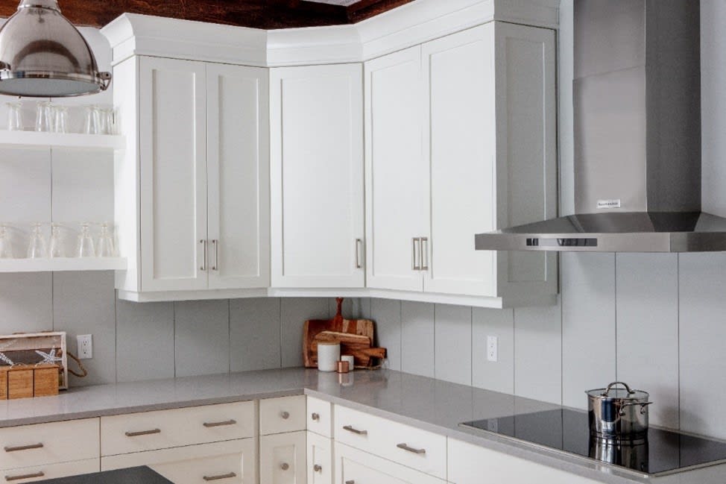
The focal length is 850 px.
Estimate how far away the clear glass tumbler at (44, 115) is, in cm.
349.6
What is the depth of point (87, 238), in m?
3.576
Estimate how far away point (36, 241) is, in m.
3.475
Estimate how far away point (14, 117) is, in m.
3.459
